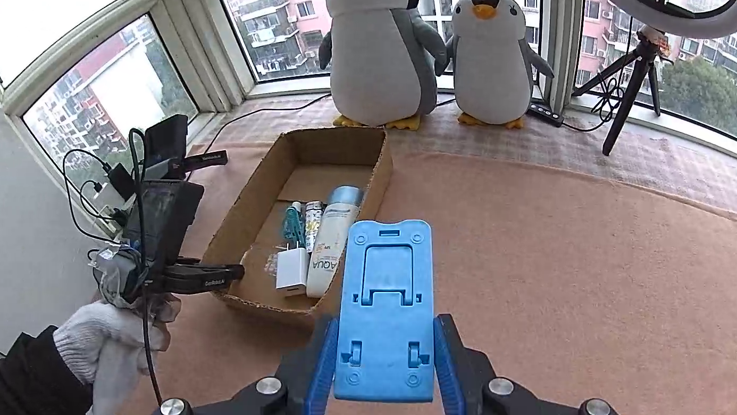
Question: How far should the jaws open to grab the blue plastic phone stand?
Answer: 0.035 m

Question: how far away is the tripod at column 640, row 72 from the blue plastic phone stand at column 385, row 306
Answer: 0.510 m

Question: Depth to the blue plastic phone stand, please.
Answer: 0.120 m

